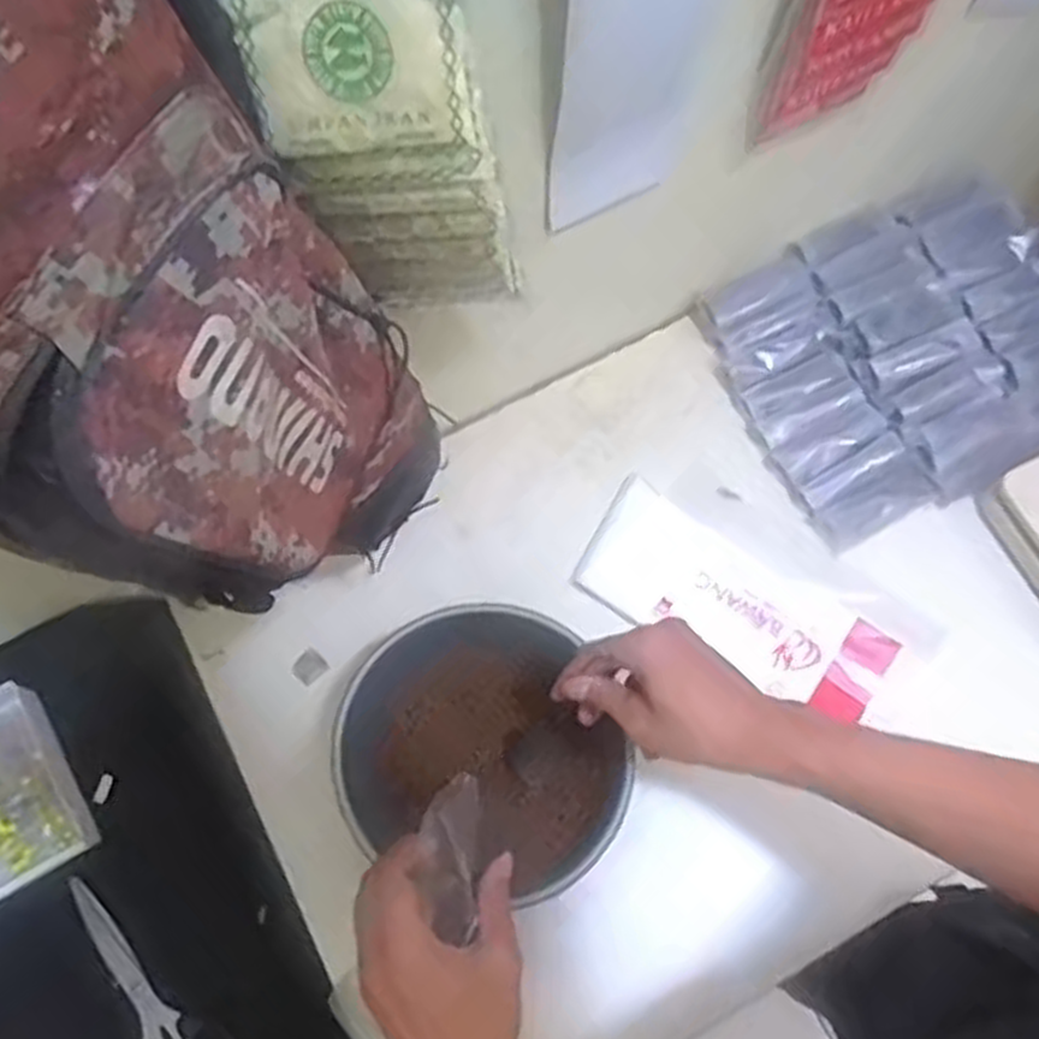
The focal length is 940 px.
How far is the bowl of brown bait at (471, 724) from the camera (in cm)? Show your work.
Opposite edges: (517, 606), (517, 907)
Actual span ≈ 21.8 cm
Span in the image = 907 - 606 = 301 px
Distance from the camera = focal length * actual span / span in the image = 940 * 21.8 / 301 = 68.1 cm
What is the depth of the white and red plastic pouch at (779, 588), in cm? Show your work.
Opposite edges: (606, 511), (917, 687)
Actual span ≈ 28.6 cm
Span in the image = sqrt((917 - 606)^2 + (687 - 511)^2) = 357 px
Distance from the camera = focal length * actual span / span in the image = 940 * 28.6 / 357 = 75.3 cm
